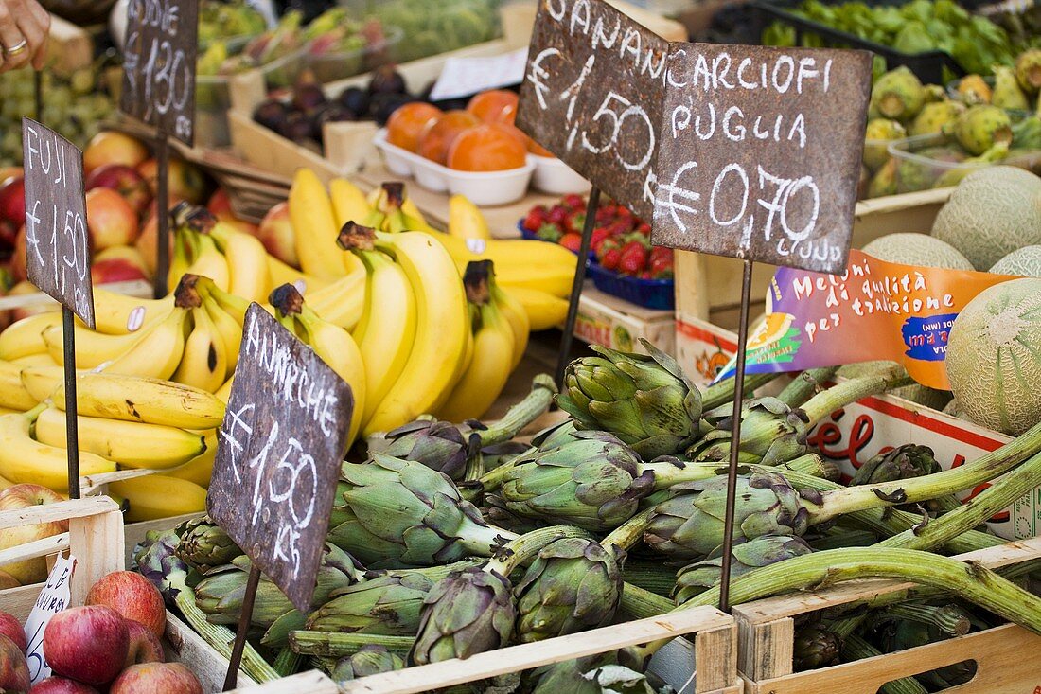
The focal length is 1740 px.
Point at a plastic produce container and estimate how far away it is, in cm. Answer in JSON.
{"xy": [456, 179], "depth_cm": 224.2}
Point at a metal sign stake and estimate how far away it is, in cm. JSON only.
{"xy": [735, 438], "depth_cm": 126.6}
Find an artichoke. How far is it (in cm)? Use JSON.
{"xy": [406, 516], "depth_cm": 132.9}
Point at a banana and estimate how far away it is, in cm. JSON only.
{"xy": [429, 329], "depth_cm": 166.2}
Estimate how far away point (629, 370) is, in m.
1.427
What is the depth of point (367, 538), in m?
1.336
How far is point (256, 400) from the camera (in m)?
1.229
